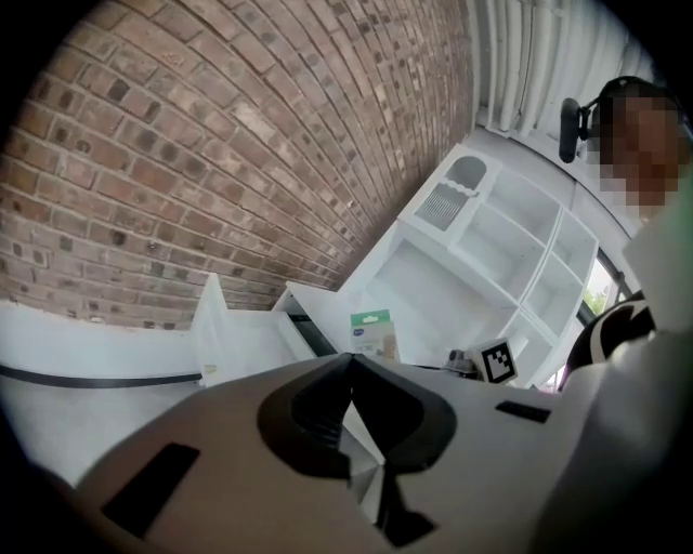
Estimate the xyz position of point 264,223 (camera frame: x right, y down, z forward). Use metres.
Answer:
(-0.275, -0.171, 0.491)

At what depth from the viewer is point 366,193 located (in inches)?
28.66

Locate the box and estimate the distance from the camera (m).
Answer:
[373, 333], 0.244 m

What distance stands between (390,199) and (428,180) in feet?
0.787

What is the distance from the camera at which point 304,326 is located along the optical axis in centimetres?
74.7

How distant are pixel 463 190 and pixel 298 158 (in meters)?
0.781

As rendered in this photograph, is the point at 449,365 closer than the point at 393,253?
Yes

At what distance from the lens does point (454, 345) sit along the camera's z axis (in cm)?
79.3

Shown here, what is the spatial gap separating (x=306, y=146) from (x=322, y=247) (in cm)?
43.6

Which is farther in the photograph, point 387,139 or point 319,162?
point 387,139

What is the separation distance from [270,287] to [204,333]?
39.2 centimetres

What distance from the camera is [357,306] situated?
0.926m

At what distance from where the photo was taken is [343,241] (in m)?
0.859

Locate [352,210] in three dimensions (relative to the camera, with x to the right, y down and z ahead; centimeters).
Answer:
(1.9, -30.8, 74.5)

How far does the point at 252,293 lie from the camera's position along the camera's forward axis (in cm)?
63.8

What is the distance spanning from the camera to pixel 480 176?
0.646 metres

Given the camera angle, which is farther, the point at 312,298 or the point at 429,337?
the point at 429,337

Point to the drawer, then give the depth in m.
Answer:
[244, 344], 0.439 m

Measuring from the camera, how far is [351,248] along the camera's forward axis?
94.6cm
